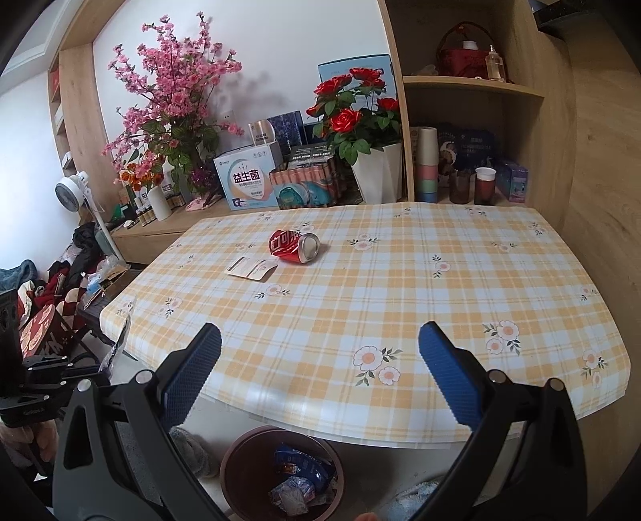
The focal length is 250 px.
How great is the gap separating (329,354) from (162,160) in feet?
4.385

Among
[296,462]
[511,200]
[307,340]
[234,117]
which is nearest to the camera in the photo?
[307,340]

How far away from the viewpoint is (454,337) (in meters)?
0.299

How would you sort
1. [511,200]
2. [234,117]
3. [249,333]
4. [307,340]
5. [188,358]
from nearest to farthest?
[188,358] → [307,340] → [249,333] → [511,200] → [234,117]

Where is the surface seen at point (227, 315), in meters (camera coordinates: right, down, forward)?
(-0.174, 0.108, 0.428)

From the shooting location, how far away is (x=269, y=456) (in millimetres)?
473

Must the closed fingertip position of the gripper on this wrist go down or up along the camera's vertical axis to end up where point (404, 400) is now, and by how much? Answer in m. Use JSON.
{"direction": "down", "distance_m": 0.134}

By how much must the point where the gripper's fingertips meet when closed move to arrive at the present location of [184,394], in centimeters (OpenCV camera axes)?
(-5.2, 1.5, -5.8)

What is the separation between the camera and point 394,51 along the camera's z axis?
1.404 ft

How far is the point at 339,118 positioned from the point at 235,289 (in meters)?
0.478

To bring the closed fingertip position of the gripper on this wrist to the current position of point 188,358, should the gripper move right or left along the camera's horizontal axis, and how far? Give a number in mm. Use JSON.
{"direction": "left", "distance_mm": 53}

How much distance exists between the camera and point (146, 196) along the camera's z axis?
1.417 metres

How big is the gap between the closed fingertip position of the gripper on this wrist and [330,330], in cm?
24.5

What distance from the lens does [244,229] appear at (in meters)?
0.734

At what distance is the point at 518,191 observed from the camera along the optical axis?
59.5 cm

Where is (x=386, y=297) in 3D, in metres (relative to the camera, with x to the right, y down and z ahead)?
(0.108, 0.066, 0.395)

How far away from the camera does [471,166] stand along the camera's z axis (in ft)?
2.497

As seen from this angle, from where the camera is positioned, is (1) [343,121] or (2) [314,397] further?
(1) [343,121]

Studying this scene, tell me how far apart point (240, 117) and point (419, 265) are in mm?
1085

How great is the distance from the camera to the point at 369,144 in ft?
2.018

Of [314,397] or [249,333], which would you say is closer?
[314,397]

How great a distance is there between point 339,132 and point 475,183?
437 mm

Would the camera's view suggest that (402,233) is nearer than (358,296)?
No

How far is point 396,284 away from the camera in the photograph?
16.28 inches

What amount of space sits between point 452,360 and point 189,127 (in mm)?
1306

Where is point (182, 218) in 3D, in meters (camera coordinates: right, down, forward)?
(-0.720, -0.199, 1.128)

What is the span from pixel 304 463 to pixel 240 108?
138.9 cm
